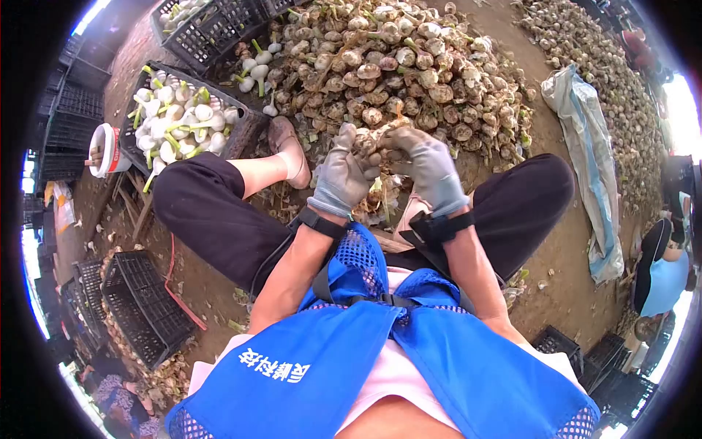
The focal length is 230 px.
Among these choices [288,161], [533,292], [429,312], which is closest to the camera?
[429,312]

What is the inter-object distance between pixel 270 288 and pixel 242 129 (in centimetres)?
40.1

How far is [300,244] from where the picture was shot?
305 mm

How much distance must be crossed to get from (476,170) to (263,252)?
24.99 inches

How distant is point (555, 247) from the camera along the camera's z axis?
65.1 centimetres

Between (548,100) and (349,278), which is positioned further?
(548,100)

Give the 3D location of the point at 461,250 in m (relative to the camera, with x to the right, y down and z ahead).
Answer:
(0.134, 0.048, 0.298)

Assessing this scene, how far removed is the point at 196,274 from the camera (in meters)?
0.66

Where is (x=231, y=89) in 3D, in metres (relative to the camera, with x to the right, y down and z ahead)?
(-0.462, -0.436, 0.586)

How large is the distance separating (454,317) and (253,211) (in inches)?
12.38

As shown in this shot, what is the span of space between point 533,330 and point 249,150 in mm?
1269

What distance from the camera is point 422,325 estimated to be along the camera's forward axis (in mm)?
181

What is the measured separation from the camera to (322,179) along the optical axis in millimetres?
312

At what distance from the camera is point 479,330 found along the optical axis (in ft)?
0.61

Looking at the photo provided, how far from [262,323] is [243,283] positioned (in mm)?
85

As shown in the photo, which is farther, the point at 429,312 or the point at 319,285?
the point at 319,285

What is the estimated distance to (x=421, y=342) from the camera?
0.516 ft

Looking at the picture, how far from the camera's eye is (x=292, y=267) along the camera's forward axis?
30.2cm

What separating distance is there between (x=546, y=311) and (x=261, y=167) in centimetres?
112.5

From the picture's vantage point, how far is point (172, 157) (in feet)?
1.35

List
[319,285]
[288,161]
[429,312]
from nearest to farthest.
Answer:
[429,312], [319,285], [288,161]

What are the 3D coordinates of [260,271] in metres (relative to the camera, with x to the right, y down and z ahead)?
(-0.167, 0.087, 0.325)
